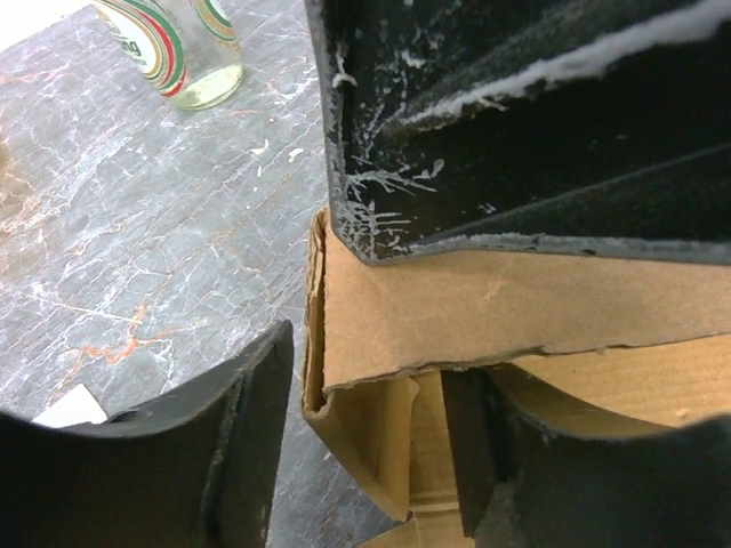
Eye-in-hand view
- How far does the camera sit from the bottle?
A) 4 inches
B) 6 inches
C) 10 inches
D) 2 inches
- C
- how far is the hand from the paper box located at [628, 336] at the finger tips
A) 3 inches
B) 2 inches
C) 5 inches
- A
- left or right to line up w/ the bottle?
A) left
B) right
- A
